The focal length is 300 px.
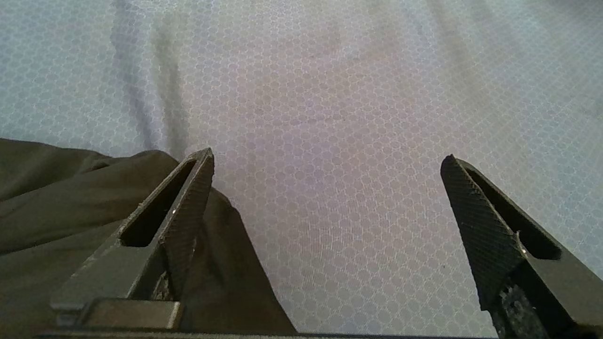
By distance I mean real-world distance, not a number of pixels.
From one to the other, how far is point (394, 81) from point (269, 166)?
12.6 centimetres

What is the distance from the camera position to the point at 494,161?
224 mm

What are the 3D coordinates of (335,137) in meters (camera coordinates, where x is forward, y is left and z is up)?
(0.219, -0.024, 0.023)

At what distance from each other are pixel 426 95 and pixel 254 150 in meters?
0.144

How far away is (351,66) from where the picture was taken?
247mm

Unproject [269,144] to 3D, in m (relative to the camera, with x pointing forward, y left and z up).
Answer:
(0.212, 0.022, 0.018)

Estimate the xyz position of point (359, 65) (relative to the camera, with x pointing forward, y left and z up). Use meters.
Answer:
(0.249, -0.048, 0.085)

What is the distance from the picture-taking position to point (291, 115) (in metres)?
0.222

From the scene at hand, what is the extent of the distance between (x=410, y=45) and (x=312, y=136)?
0.430 feet

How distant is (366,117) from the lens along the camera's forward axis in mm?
228

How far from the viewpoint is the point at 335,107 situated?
22.9 cm

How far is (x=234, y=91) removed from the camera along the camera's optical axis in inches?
8.87

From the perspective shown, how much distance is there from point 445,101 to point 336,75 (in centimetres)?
9.0

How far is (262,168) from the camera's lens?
0.205 metres

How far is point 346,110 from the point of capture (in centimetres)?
22.9

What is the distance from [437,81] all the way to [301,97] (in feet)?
0.378

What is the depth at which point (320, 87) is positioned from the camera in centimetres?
23.5
